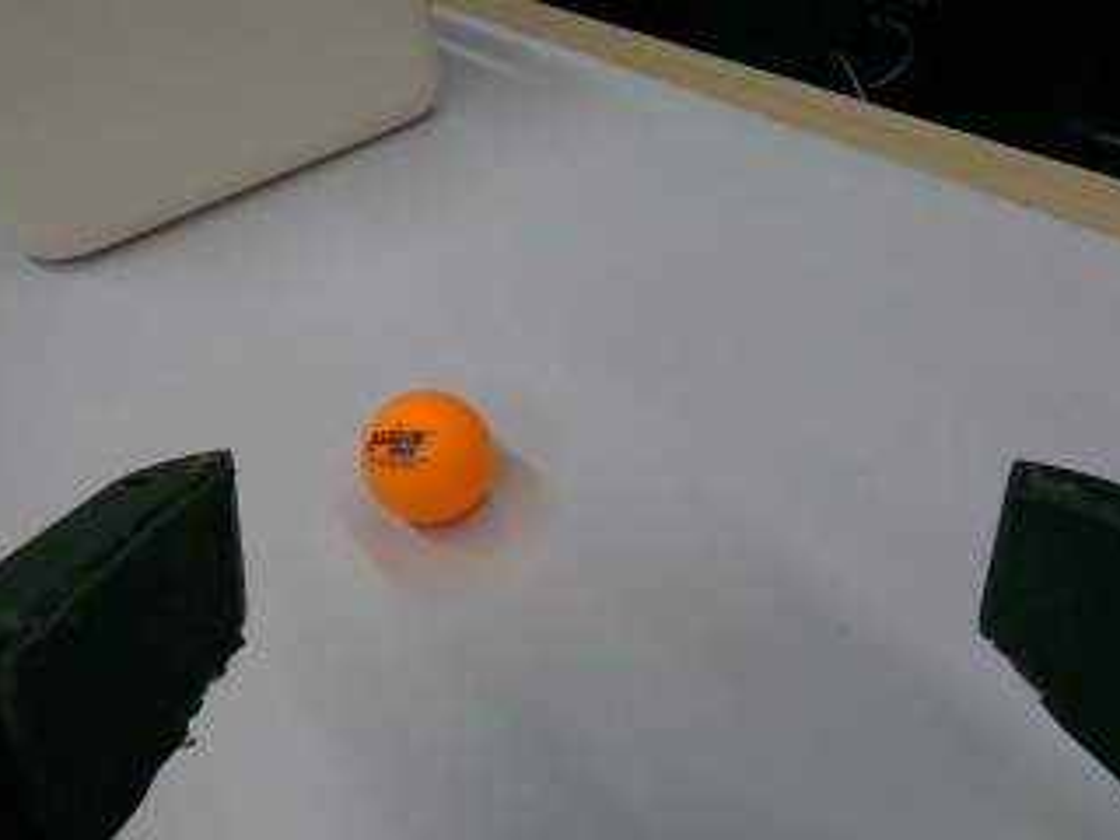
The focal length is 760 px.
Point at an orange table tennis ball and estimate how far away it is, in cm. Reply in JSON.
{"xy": [425, 442], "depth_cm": 21.4}
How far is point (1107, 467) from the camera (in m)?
0.239
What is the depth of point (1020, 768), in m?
0.180
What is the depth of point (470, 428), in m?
0.223
